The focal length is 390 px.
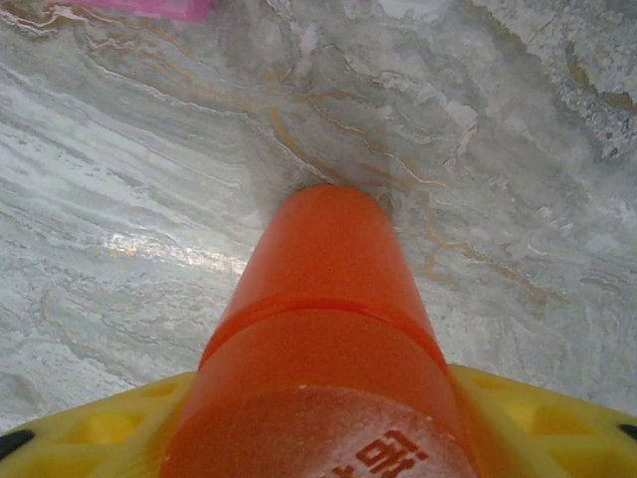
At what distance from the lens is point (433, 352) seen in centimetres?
7.1

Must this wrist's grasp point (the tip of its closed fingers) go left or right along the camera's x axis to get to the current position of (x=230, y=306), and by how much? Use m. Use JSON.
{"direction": "left", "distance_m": 0.019}

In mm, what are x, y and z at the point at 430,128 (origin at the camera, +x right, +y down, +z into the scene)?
(40, -40, 142)

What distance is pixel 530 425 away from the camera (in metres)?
0.072

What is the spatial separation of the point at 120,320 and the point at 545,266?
0.188 m

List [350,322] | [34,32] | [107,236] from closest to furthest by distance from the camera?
1. [350,322]
2. [34,32]
3. [107,236]

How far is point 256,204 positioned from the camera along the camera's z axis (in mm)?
156

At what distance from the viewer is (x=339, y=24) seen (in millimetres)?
131

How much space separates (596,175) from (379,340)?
131mm

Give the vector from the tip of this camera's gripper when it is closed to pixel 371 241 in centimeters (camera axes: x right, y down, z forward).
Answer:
(1.2, -3.5, 0.8)

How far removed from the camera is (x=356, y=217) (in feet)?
0.379

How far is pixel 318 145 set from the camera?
146 millimetres

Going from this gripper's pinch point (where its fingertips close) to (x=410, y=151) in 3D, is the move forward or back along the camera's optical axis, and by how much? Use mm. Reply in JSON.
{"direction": "forward", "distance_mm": 52}

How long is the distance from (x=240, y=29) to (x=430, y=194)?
0.091 meters

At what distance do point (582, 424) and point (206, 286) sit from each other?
142 mm

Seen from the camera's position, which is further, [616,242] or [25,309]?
[25,309]

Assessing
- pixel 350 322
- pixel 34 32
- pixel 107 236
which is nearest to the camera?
pixel 350 322

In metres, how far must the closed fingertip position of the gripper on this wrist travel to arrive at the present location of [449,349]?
0.101

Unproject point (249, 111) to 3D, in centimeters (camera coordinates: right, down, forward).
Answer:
(-2.6, -4.7, 14.3)

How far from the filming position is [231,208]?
0.157 meters

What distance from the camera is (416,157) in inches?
5.74

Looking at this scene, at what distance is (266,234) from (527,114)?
102 millimetres

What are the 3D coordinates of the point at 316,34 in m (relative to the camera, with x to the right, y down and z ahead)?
(-0.001, -0.070, 0.133)

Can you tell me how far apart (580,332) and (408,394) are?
15.4cm

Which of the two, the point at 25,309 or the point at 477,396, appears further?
the point at 25,309

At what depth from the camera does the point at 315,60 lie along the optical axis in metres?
0.136

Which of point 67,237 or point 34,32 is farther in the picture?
point 67,237
